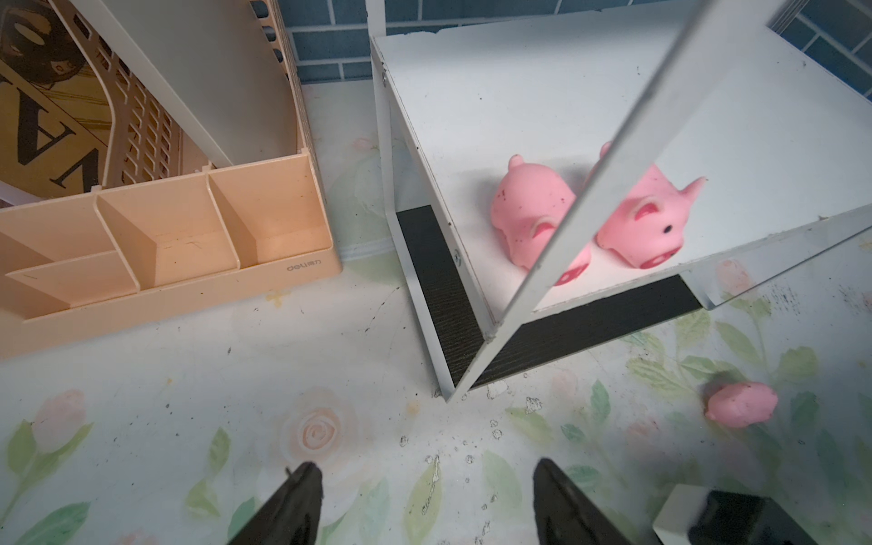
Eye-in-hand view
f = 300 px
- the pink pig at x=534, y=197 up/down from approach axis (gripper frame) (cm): 6.6 up
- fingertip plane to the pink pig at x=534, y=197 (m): 0.053
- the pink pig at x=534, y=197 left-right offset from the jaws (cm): 4.0 to the right
